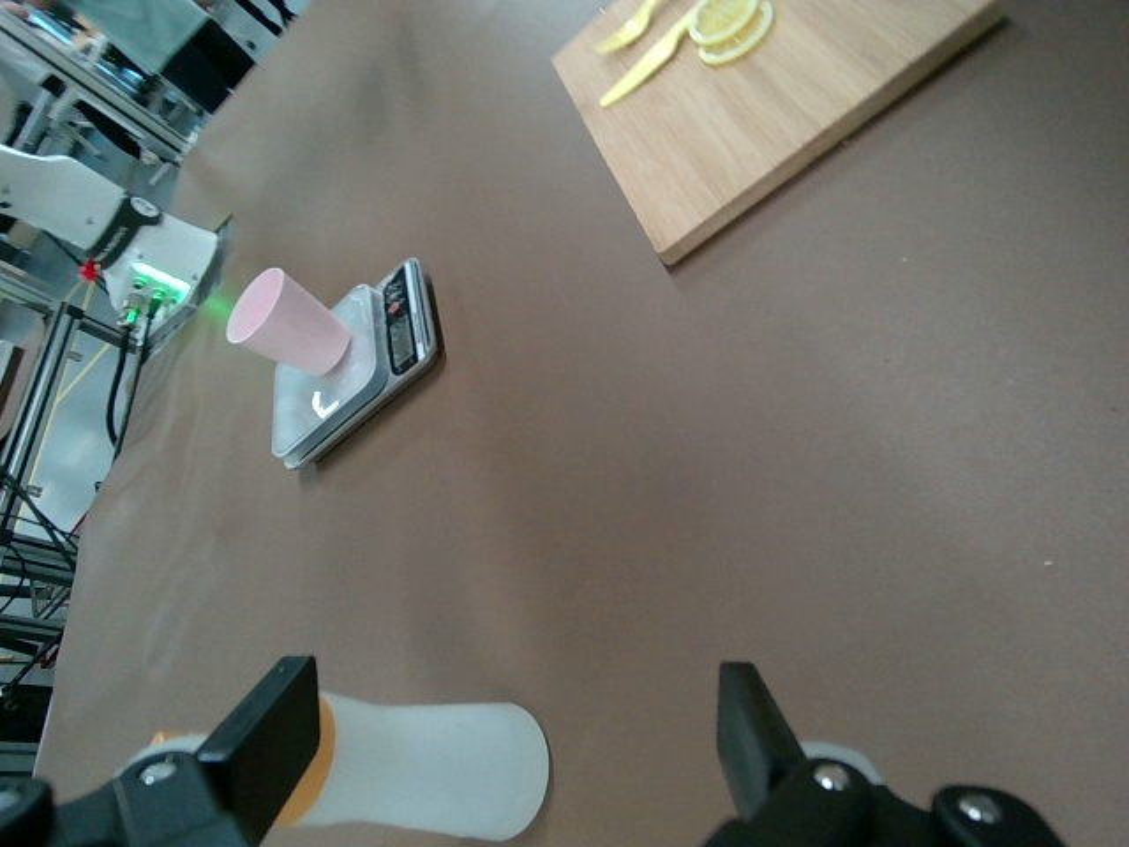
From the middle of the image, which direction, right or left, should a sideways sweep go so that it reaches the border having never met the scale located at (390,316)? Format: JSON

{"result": "right"}

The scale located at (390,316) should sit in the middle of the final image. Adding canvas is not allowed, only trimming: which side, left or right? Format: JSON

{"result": "right"}

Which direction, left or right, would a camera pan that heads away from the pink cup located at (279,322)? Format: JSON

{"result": "right"}

